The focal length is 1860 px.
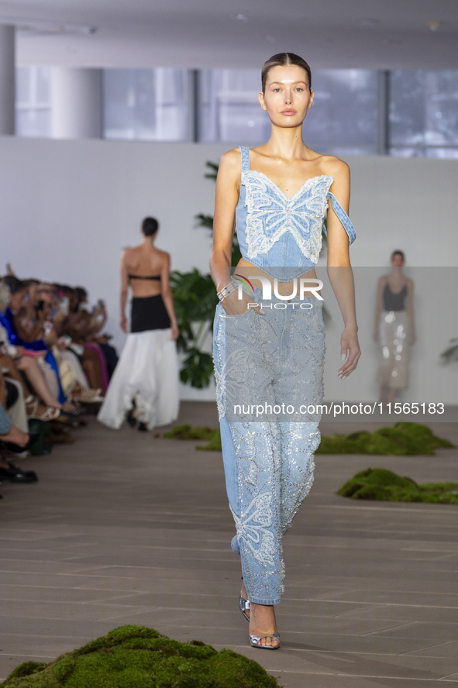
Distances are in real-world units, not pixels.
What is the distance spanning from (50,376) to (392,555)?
19.7ft

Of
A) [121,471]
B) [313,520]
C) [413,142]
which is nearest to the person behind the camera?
[313,520]

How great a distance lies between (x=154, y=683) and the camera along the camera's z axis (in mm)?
3416

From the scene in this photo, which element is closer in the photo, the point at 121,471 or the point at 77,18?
the point at 121,471

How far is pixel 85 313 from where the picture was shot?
15484mm

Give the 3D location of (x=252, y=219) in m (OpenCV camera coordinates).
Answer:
(0.06, -0.31, 4.64)

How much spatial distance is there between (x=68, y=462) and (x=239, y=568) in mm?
4728

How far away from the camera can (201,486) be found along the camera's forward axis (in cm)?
926

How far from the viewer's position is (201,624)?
4836 mm

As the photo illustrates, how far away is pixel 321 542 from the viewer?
6891 mm

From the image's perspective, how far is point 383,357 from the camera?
16594 mm

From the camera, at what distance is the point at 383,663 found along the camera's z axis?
14.2ft

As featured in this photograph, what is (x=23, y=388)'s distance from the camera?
35.4 ft

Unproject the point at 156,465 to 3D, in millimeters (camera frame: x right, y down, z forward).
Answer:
(-415, 698, 10687)

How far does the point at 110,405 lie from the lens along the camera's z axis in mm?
13961

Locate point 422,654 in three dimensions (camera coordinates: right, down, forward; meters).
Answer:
(0.46, 0.74, 4.45)

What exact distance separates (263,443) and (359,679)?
0.71m

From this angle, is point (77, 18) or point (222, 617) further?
point (77, 18)

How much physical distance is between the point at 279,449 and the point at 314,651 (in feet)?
1.68

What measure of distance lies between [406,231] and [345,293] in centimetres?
1473

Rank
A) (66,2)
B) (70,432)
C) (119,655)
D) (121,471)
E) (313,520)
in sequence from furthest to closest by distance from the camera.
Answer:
(66,2)
(70,432)
(121,471)
(313,520)
(119,655)

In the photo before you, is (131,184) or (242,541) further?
(131,184)

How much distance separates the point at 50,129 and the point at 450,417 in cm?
2530
